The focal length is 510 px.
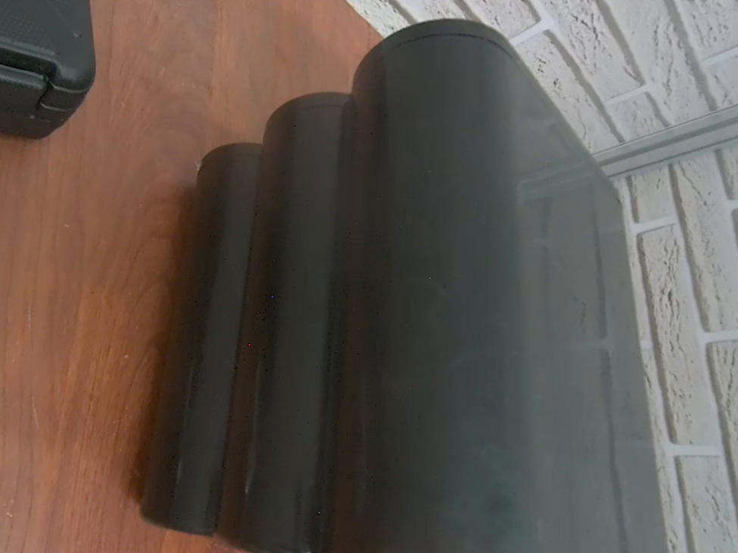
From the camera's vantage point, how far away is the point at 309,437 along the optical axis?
0.198 metres

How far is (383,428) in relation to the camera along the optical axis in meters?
0.168

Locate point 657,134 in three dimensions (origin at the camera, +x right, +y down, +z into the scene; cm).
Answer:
(36.3, -17.7, 80.6)

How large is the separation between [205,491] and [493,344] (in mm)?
136

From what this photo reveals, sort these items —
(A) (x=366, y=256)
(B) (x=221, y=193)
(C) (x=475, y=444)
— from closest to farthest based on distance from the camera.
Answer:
1. (C) (x=475, y=444)
2. (A) (x=366, y=256)
3. (B) (x=221, y=193)

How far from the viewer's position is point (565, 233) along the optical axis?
0.237 m

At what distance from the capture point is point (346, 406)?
18.4 centimetres

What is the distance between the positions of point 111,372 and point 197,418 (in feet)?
0.189

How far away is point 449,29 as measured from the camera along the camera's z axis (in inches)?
8.62

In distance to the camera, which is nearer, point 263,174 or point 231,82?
point 263,174

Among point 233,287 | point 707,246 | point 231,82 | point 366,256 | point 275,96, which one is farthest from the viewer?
point 707,246

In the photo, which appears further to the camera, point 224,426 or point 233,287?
point 233,287

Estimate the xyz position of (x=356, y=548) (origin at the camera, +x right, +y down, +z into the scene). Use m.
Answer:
(-0.005, 0.078, 0.161)

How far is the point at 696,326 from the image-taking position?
29.06 inches

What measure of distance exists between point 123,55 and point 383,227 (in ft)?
0.677

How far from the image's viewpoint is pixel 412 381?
169 mm

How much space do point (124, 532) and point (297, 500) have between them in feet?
0.370

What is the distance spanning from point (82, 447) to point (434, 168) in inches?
7.86

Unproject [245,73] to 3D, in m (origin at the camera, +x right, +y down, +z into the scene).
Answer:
(-0.094, -0.143, 0.374)

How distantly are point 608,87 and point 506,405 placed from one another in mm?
650

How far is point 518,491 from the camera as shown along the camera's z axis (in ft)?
0.536

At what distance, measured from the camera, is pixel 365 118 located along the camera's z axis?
0.734 ft

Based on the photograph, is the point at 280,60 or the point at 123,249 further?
the point at 280,60
